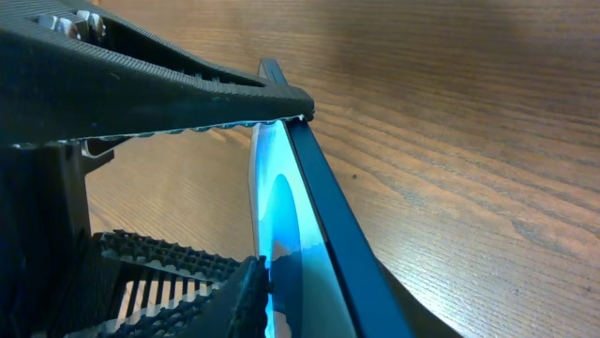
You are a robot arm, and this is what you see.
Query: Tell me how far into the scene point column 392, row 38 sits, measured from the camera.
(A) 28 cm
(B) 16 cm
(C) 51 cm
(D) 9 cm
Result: A
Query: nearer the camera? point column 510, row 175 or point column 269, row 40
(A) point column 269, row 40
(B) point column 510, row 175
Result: B
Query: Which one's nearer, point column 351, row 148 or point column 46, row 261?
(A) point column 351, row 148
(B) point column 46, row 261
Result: B
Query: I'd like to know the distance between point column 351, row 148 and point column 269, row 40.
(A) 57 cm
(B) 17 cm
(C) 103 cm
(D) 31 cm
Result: B
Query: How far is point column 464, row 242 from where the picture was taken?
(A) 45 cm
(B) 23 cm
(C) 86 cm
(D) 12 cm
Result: B
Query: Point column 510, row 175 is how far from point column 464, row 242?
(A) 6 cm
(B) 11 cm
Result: A
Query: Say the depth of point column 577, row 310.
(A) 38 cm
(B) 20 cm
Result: B
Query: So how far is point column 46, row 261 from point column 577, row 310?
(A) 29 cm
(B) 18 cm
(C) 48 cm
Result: A
